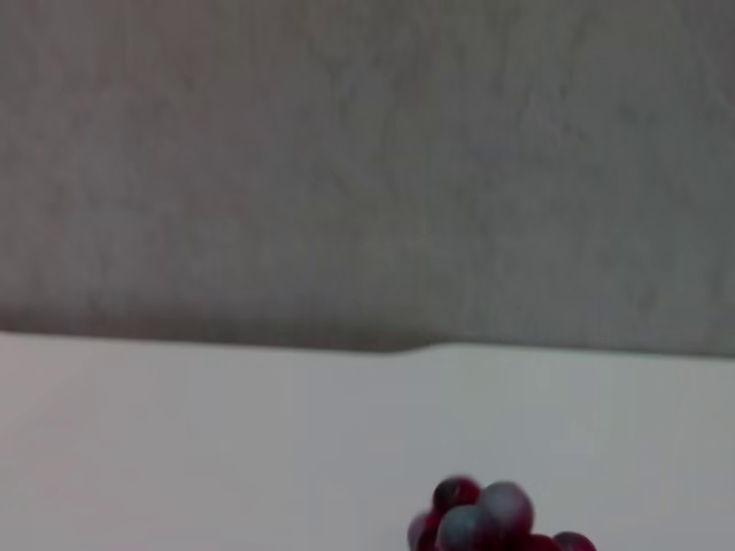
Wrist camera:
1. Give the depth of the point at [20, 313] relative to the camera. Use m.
I'd say 0.589 m.
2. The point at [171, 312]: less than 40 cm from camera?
No.
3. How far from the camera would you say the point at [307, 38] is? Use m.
0.475 m or so.
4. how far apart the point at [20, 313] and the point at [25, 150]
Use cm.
roughly 14.4 cm
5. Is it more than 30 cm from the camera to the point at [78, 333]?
Yes.
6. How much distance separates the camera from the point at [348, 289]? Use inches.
That's 20.7 in.
